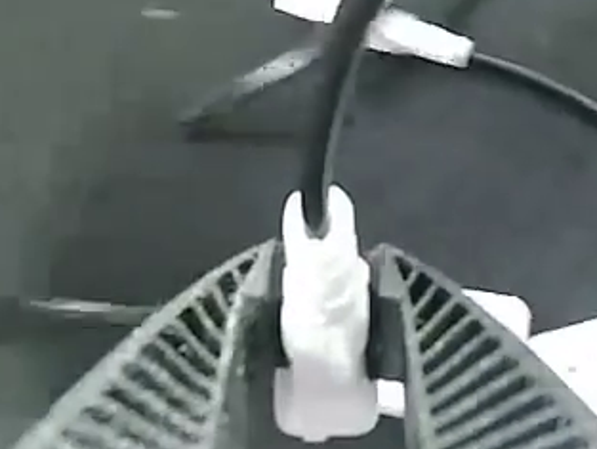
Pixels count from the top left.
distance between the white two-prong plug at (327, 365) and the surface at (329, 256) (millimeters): 18
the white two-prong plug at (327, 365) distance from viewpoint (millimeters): 124
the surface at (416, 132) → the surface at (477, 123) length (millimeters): 17
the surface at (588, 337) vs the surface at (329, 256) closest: surface at (329, 256)
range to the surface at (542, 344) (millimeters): 193
